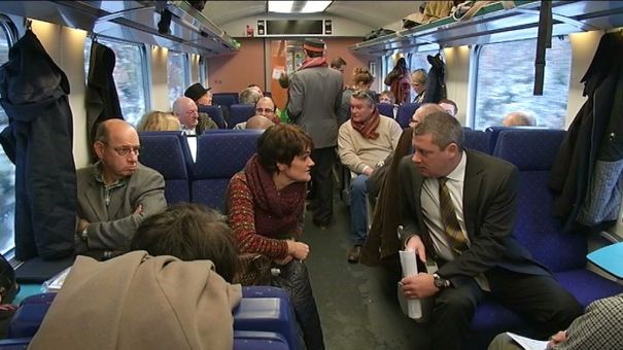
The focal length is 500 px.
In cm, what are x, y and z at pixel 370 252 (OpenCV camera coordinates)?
(35, 46, 295)

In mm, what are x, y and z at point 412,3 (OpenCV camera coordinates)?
(211, -358, 1037)

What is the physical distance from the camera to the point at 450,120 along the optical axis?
2338 mm

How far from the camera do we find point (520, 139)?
2729 mm

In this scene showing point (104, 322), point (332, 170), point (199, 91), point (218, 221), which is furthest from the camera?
point (199, 91)

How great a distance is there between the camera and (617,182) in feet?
8.52

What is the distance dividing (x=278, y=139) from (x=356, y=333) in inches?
52.9

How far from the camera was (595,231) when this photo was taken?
2.74 metres

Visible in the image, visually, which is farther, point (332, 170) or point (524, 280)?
point (332, 170)

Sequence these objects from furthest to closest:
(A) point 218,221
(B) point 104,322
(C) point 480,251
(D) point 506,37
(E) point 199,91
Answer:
1. (E) point 199,91
2. (D) point 506,37
3. (C) point 480,251
4. (A) point 218,221
5. (B) point 104,322

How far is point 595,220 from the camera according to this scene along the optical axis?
2617mm

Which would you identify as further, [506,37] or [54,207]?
[506,37]

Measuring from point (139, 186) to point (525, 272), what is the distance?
6.29 ft

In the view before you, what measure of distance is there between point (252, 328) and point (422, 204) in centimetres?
163

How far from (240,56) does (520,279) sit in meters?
9.00

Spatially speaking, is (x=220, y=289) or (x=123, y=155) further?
(x=123, y=155)

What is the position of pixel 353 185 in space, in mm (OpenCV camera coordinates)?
(345, 88, 4051)

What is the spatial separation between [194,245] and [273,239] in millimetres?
942

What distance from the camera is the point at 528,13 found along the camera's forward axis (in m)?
2.50

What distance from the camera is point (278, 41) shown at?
1046 cm

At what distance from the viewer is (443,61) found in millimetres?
5648

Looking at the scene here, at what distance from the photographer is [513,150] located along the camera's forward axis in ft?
8.95

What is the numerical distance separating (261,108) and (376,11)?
11.9 feet
